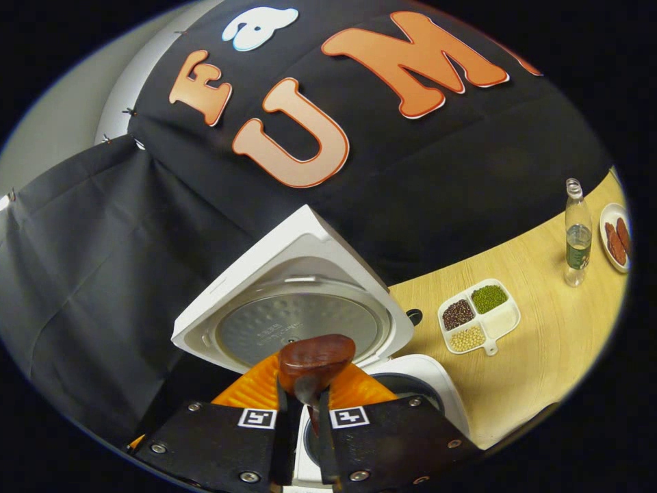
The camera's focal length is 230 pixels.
Give the 3D distance separating the surface at (248,389) and the surface at (319,377). Measure in cm. No need to be exact. Answer in JSON.

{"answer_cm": 4}

Give the 3D distance separating the surface at (309,378) and the surface at (380,396). Measure in cm. No need to be exact. Answer in JSON.

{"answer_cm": 3}

Give the 3D distance separating the surface at (348,400) and the surface at (254,390). Measure in cm. No need to be exact. Answer in JSON.

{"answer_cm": 4}

I want to know how far the surface at (254,390) is from the camera. Measure in cm. No need to be exact. Answer in JSON.

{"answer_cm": 8}

the depth at the surface at (319,377) (cm)? No need to be exact. Answer in JSON.

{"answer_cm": 8}

What is the distance between the camera and the surface at (309,378) (cm)? No need to be exact. Answer in JSON.

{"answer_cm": 8}

How much distance separates the camera from the surface at (380,396) (cm)? No need to be exact. Answer in JSON.

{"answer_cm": 8}

